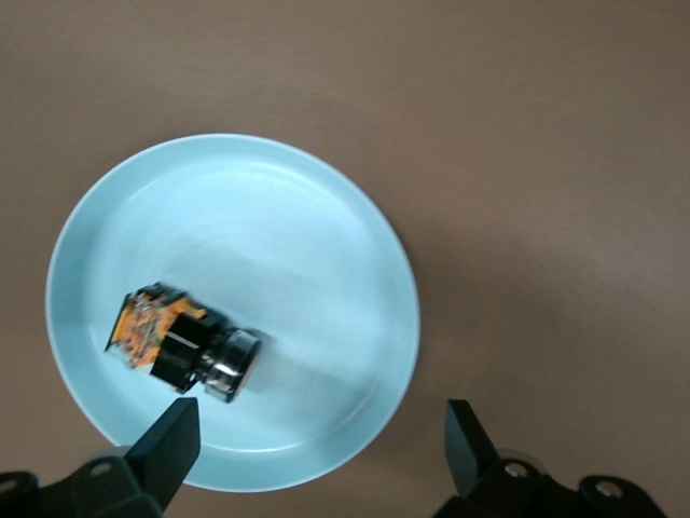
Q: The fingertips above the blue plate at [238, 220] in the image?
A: nope
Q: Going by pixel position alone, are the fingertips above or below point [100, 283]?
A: below
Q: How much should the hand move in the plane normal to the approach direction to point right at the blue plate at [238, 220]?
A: 45 mm to the left / 80 mm up
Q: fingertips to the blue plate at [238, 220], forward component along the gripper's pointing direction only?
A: about 55 mm
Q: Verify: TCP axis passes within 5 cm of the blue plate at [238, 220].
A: nope
